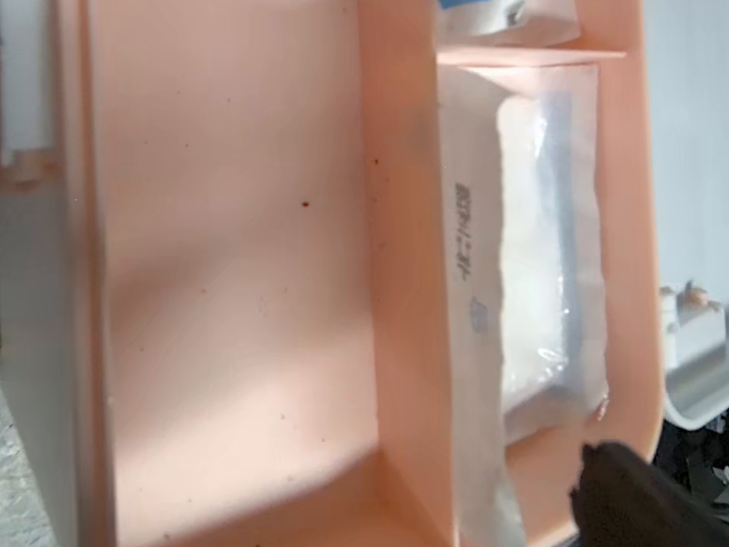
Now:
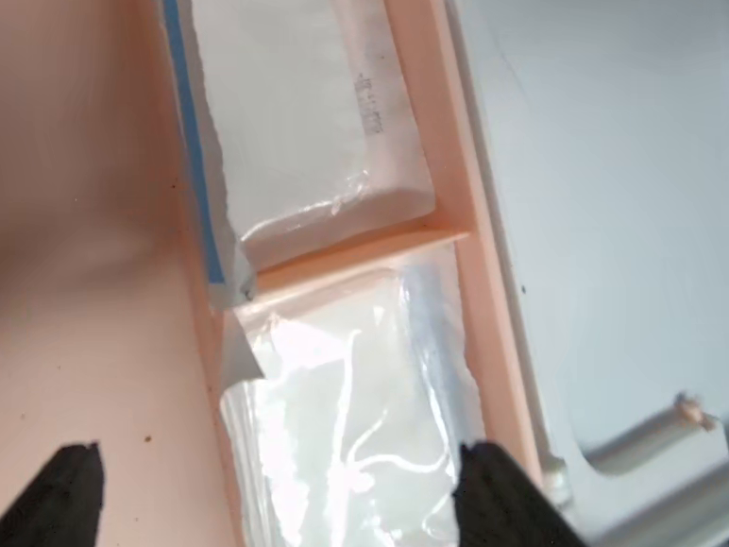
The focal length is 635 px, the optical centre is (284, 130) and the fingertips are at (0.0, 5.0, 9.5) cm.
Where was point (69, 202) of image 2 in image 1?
out of view
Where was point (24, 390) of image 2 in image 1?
[192, 116]
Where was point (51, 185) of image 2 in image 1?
out of view
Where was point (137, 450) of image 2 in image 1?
[293, 215]
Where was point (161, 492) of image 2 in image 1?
[312, 267]
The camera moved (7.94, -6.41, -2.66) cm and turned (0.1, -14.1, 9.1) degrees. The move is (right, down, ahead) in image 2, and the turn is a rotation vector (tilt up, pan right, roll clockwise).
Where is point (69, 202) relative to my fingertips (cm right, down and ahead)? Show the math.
Match in image 1: out of view, so can't triangulate
Depth ≈ 16.9 cm
Right of the camera = (x - centre x) × depth / focal length = (69 - 284) × 16.9 / 635 = -5.7 cm
Down from the camera = (y - centre y) × depth / focal length = (202 - 130) × 16.9 / 635 = 1.9 cm
Offset = (right, down, depth) - fingertips = (-5.7, 1.9, 16.9) - (0.0, 5.0, 9.5) = (-5.7, -3.1, 7.4) cm
Between the fingers? no
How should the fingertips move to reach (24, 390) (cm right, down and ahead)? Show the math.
Match in image 1: (192, 116)
Lens distortion: small
Corrected for the turn = (192, 116) rotated by (-0.1, 14.1, -9.1) degrees = (348, 119)
Shift in x = 348 - 24 = 324 px
Pixels from centre = 348 - 284 = 64 px
Depth = (focal length × move right - pixels from centre × move ahead) / shift = (635 × 7.94 - 64 × (-2.66)) / 324 = (5041.9 - (-170.24)) / 324 = 5212.14 / 324 = 16.1 cm
Right of the camera ≈ -6.6 cm
Down from the camera ≈ 6.2 cm
Offset = (right, down, depth) - fingertips = (-6.6, 6.2, 16.1) - (0.0, 5.0, 9.5) = (-6.6, 1.2, 6.6) cm
Between the fingers? no
